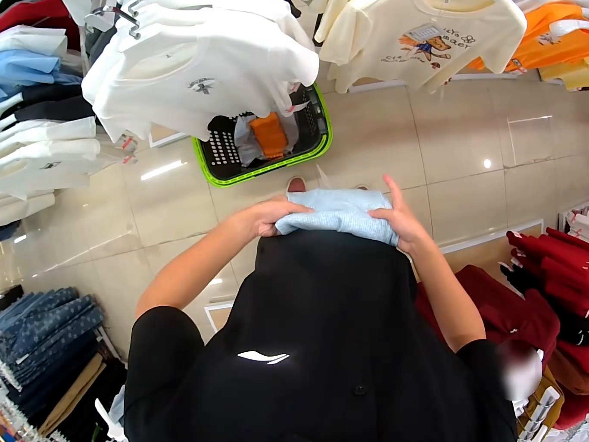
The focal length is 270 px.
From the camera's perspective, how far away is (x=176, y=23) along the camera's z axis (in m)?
0.282

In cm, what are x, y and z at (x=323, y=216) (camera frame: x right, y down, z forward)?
(5.1, -0.9, 47.0)

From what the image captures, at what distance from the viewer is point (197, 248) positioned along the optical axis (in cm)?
42.5

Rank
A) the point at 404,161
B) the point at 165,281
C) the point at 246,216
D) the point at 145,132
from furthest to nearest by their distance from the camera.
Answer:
the point at 404,161 → the point at 145,132 → the point at 246,216 → the point at 165,281

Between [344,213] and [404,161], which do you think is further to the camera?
[404,161]

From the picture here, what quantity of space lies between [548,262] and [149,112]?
1200 millimetres

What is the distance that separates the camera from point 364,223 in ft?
1.536

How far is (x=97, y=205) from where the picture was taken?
159.8 centimetres

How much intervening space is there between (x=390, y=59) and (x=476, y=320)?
2.231 ft

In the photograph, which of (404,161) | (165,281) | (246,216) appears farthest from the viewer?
(404,161)

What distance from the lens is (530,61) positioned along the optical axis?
59.5cm

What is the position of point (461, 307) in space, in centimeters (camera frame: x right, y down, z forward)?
(28.9, 15.3, 38.1)

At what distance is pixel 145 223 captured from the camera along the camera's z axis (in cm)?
159.2

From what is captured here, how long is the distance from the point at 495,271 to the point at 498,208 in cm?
49.5

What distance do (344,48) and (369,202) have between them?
0.327m

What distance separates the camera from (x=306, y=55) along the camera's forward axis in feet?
1.351

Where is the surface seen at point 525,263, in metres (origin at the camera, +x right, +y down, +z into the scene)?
(0.976, 0.185, 0.809)

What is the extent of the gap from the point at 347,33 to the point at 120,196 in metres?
1.766

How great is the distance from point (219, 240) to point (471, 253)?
1.480m

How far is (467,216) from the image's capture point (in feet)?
4.571

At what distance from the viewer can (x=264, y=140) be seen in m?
1.320

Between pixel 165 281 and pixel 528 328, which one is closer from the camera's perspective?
pixel 165 281
